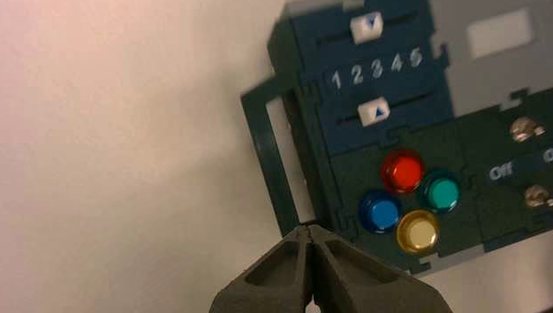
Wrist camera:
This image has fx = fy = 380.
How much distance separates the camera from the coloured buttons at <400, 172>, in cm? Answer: Around 26.5 cm
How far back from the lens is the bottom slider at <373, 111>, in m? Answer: Around 0.253 m
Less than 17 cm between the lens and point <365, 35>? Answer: No
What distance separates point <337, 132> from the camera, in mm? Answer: Around 267 mm
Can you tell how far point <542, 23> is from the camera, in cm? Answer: Around 27.9 cm
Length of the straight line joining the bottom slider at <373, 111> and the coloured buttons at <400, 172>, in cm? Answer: Around 4.8 cm
